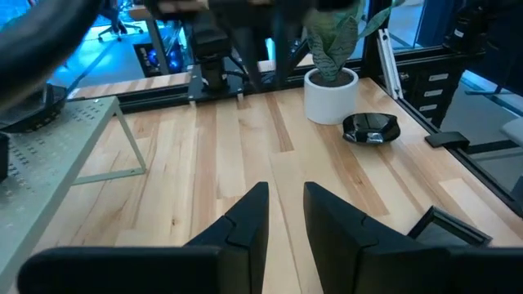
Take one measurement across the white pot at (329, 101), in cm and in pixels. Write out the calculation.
Real size ≈ 9.1 cm
Opposite edges: (305, 96), (356, 96)
Apparent size = 356 - 305 = 51 px
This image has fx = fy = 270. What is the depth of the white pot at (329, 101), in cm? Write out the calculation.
Depth = focal length * real size / apparent size = 270 * 9.1 / 51 = 48.2 cm
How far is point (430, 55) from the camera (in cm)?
64.2
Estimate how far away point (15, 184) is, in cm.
23.6
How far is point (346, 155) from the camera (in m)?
0.423
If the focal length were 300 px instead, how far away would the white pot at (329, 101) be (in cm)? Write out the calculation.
Depth = focal length * real size / apparent size = 300 * 9.1 / 51 = 53.5 cm
